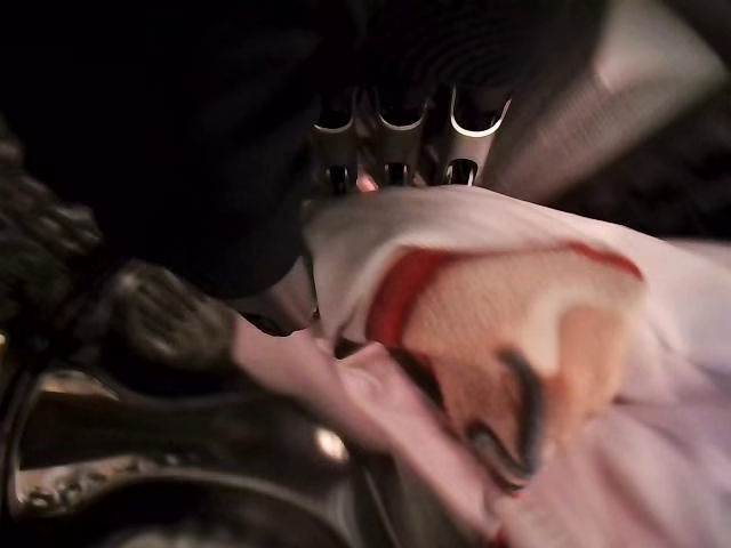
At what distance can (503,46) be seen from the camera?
1.97 inches

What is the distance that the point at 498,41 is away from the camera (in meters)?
0.050

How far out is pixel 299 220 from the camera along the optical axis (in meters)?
0.078

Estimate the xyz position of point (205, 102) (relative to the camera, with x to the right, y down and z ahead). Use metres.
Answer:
(-0.021, -0.028, 0.053)

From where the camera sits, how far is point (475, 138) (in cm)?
8.3

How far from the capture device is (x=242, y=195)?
6.6 cm

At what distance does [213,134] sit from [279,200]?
0.057 ft

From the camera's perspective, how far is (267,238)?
0.245 ft

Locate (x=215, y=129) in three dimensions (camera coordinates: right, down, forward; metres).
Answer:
(-0.021, -0.025, 0.057)

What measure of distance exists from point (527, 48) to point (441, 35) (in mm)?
12

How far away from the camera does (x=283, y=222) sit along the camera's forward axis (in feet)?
0.246

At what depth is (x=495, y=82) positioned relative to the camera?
5.6 centimetres

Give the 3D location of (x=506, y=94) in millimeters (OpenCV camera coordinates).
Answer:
(30, -38, 69)

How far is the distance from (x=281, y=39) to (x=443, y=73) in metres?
0.024

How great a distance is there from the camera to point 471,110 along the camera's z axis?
0.270 ft
